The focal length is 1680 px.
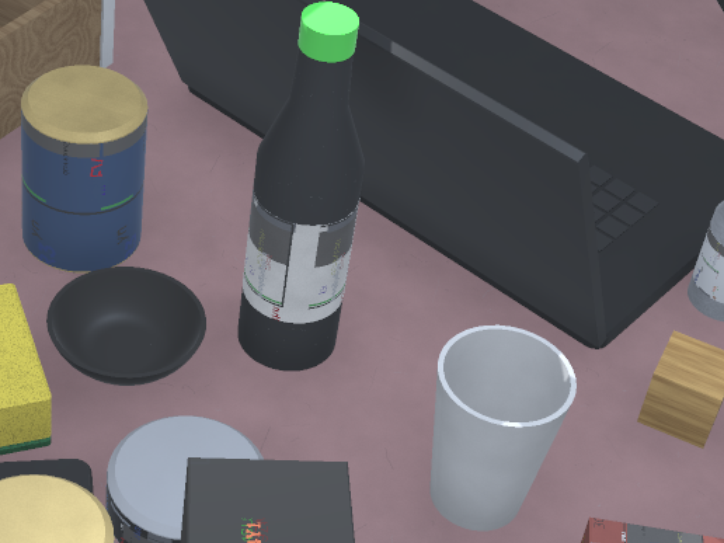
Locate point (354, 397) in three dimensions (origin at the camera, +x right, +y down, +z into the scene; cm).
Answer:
(-0.5, 7.4, 98.9)

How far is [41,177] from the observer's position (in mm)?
988

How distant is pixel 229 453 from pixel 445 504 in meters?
0.123

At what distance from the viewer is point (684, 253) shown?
110.6 cm

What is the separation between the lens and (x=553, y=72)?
124.1 cm

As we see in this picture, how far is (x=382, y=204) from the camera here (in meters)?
1.098

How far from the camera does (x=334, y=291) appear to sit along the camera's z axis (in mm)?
968

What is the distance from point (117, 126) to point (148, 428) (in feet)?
0.600

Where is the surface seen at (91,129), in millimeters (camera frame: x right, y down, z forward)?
(-156, -82, 966)

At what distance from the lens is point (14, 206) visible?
3.523ft

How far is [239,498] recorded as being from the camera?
671mm

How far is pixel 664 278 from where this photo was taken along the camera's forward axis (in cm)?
108.5

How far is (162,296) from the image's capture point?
1.006m

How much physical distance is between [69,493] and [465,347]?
24.0cm

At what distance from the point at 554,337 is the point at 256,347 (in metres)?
0.191

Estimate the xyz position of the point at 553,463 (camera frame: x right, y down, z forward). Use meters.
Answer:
(0.110, 0.111, 0.970)
